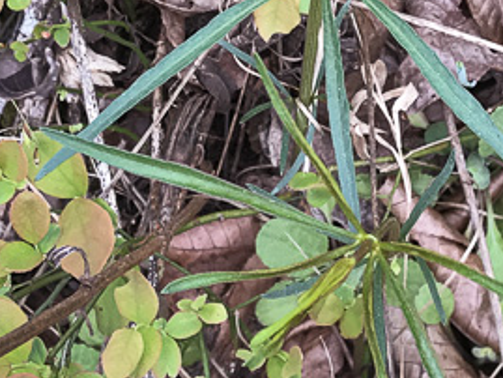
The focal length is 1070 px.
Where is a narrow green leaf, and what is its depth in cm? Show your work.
Location: (191, 180)
Endpoints: (45, 131), (352, 236)
Size in the image = sqrt((352 - 45)**2 + (236 - 131)**2) = 324 px
Actual size ~ 8.1 cm
Depth = focal length * actual size / size in the image = 1070 * 8.1 / 324 = 26.8 cm
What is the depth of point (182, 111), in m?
0.370
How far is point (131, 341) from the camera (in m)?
0.294
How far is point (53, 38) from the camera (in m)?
0.369
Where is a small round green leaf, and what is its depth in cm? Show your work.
Location: (288, 244)
Endpoints: (257, 244), (328, 244)
Size in the image = 328 - 257 = 71 px
Actual size ~ 2.3 cm
Depth = focal length * actual size / size in the image = 1070 * 2.3 / 71 = 34.7 cm
